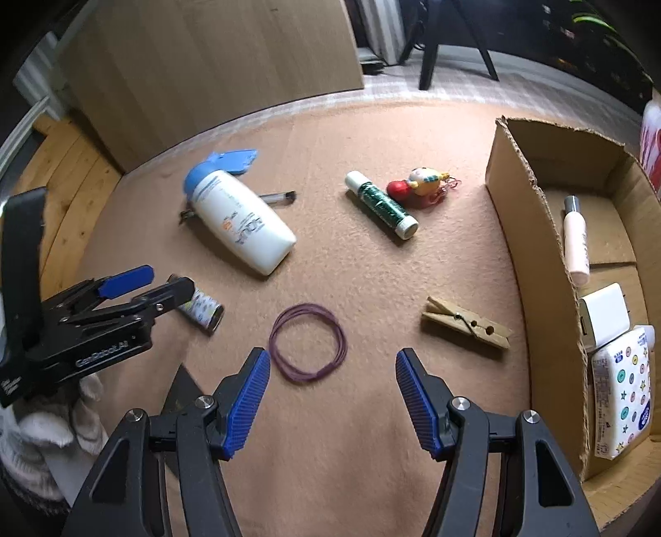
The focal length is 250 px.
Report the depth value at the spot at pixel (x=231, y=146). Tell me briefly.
Roughly 28.4 centimeters from the viewpoint.
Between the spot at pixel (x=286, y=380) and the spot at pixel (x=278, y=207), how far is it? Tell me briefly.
That's roughly 14.3 centimeters.
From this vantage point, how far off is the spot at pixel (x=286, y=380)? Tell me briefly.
It's about 16.0 centimeters away.
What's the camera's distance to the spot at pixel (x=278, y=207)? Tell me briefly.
Looks like 21.5 centimeters.
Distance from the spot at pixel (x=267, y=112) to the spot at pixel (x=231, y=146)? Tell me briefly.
About 8.1 centimeters, straight-line.
